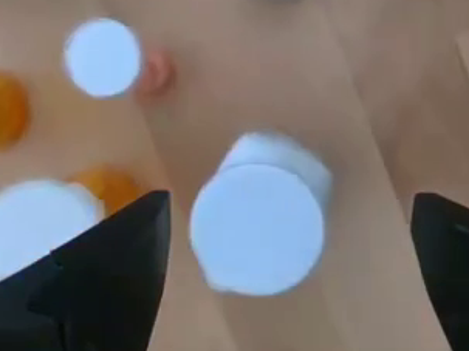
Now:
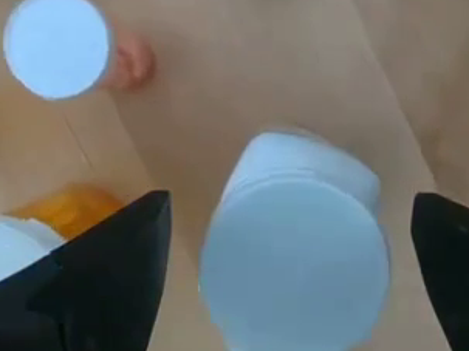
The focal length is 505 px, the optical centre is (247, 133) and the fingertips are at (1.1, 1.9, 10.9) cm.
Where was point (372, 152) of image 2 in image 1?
[339, 153]
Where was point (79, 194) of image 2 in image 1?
[107, 172]
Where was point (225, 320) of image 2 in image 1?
[208, 260]
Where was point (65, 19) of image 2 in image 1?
[110, 42]
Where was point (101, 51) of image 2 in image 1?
[134, 66]
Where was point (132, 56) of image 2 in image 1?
[157, 67]
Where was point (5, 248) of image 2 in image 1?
[56, 205]
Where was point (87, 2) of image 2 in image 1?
[126, 29]
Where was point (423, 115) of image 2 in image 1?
[384, 126]
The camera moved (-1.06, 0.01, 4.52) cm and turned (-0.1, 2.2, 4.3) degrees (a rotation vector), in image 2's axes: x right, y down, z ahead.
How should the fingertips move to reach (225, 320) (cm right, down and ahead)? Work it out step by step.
Same point in image 1: (208, 260)
Lens distortion: small
Without the rotation = (208, 260) rotated by (0.1, -2.2, -4.3) degrees = (198, 263)
Disparity in y = 263 - 320 = -57 px
Pixels from centre = 263 - 133 = 130 px
Depth = (focal length * move down - pixels from centre * move ahead) / disparity = (505 * 0.01 - 130 * 4.52) / (-57) = (5.05 - 587.6) / (-57) = -582.55 / (-57) = 10.2 cm
Right of the camera = (x - centre x) * depth / focal length = (225 - 247) * 10.2 / 505 = -0.4 cm
Down from the camera = (y - centre y) * depth / focal length = (320 - 133) * 10.2 / 505 = 3.8 cm
From the fingertips = (right, down, depth) - fingertips = (-0.4, 3.8, 10.2) - (1.1, 1.9, 10.9) = (-1.5, 1.9, -0.7) cm
Between the fingers? maybe
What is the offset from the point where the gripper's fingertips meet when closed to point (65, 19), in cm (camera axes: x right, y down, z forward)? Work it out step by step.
Same point in image 1: (110, 42)
Lens distortion: small
Without the rotation = (110, 42) rotated by (0.1, -2.2, -4.3) degrees = (82, 51)
Disparity in y = 51 - 19 = 32 px
Pixels from centre = 51 - 133 = -82 px
Depth = (focal length * move down - pixels from centre * move ahead) / disparity = (505 * 0.01 - (-82) * 4.52) / 32 = (5.05 - (-370.64)) / 32 = 375.69 / 32 = 11.7 cm
Right of the camera = (x - centre x) * depth / focal length = (65 - 247) * 11.7 / 505 = -4.2 cm
Down from the camera = (y - centre y) * depth / focal length = (19 - 133) * 11.7 / 505 = -2.6 cm
From the fingertips = (right, down, depth) - fingertips = (-4.2, -2.6, 11.7) - (1.1, 1.9, 10.9) = (-5.3, -4.5, 0.8) cm
Between the fingers? no
